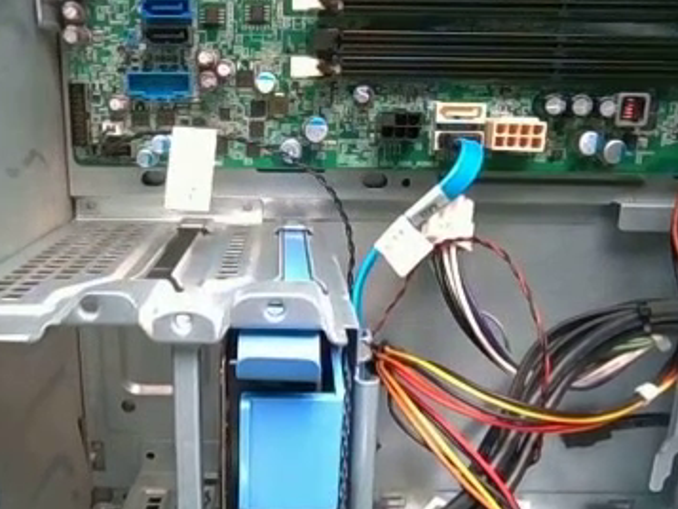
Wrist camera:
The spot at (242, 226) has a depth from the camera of 10.8 inches.
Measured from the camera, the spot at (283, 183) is 11.2 inches away.
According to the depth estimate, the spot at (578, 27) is 10.6 inches from the camera.
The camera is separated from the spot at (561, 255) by 12.0 inches.
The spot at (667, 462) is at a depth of 10.4 inches.
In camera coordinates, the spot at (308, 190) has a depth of 11.3 inches.
